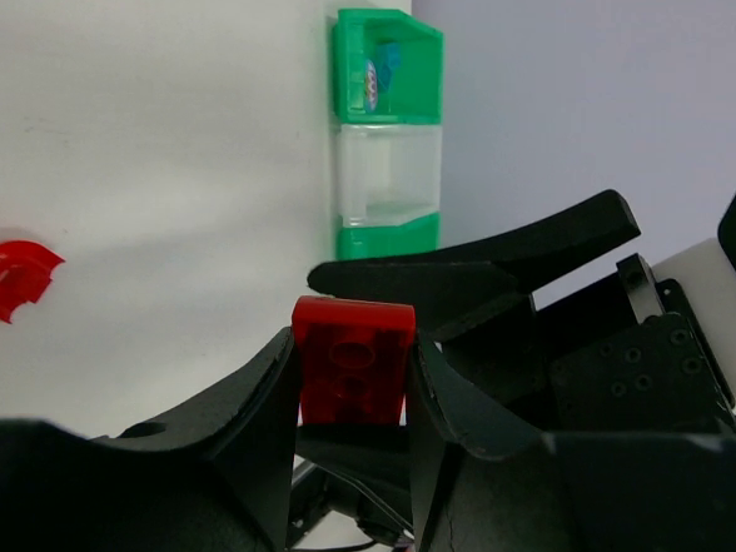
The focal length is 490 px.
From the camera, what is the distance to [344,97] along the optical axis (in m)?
0.55

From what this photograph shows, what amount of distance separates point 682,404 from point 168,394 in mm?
388

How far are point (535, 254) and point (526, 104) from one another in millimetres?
619

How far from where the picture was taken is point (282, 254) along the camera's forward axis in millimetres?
536

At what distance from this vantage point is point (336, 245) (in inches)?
24.86

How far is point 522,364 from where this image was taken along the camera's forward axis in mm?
190

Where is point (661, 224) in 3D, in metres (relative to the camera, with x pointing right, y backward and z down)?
(0.406, -0.668, -0.071)

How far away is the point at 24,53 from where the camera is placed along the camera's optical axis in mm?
292

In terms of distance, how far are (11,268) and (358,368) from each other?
0.26 metres

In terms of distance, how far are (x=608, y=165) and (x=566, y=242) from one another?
0.59 m

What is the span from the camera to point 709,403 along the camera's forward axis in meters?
0.14

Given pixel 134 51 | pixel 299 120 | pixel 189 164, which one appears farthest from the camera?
pixel 299 120

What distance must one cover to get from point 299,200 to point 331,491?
38.5cm

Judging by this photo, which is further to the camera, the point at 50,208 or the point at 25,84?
the point at 50,208

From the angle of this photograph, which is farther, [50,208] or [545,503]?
[50,208]

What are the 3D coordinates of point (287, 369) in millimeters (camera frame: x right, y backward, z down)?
(-19, -116, 22)

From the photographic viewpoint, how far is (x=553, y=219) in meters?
0.19

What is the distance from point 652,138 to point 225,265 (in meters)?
0.58

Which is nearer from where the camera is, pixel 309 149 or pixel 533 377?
pixel 533 377

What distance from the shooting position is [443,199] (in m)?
0.81

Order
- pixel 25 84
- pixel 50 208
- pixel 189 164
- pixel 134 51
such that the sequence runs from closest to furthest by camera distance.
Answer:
pixel 25 84
pixel 50 208
pixel 134 51
pixel 189 164

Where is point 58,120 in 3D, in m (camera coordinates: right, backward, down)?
(-0.199, -0.314, -0.100)

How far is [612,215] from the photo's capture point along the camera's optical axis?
0.17m
